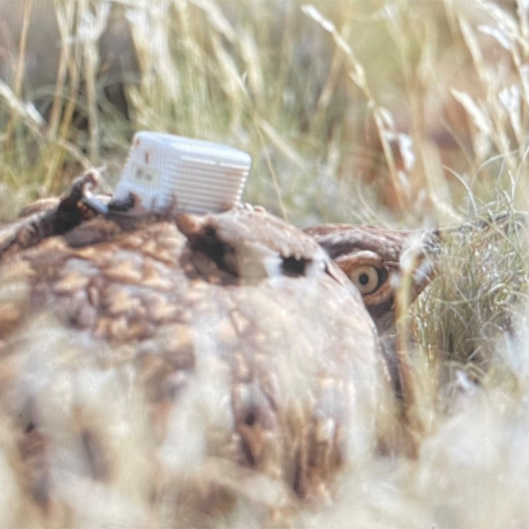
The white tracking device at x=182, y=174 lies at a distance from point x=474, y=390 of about 13 centimeters.
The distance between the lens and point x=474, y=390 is 50 centimeters.
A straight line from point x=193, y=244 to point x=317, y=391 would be 7 centimeters long.
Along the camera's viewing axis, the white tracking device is 48 centimeters out.
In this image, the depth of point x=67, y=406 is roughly 43 centimeters.
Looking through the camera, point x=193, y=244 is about 47 centimeters away.
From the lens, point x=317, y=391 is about 45 centimeters away.
